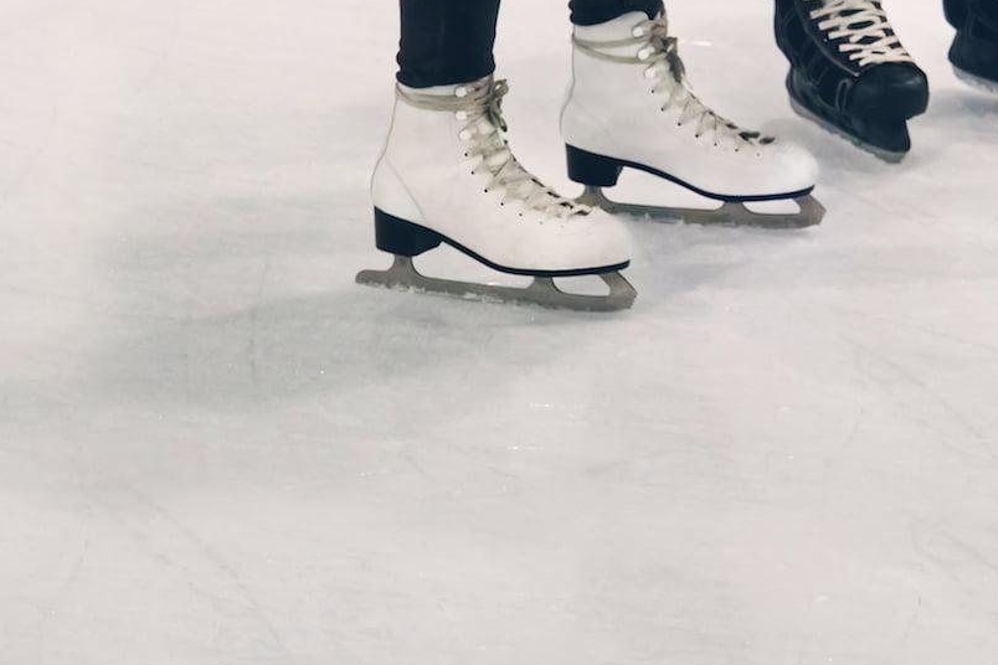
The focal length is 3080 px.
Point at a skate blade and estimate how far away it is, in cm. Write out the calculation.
Pixel: (503, 292)
Edges: (358, 277), (633, 299)
Span in pixels = √((633 - 358)² + (299 - 277)²) = 276 px
Physical span ≈ 27.6 cm
Distance = focal length · physical span / span in pixels = 3080 · 27.6 / 276 = 308.0 cm
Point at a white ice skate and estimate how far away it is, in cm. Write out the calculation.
Pixel: (484, 205)
Edges: (387, 138), (629, 305)
Span in pixels = √((629 - 387)² + (305 - 138)²) = 294 px
Physical span ≈ 29.1 cm
Distance = focal length · physical span / span in pixels = 3080 · 29.1 / 294 = 304.9 cm
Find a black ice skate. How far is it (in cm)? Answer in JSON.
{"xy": [840, 27], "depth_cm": 350.0}
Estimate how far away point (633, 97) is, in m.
3.23
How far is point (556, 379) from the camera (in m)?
2.93
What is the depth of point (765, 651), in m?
2.55
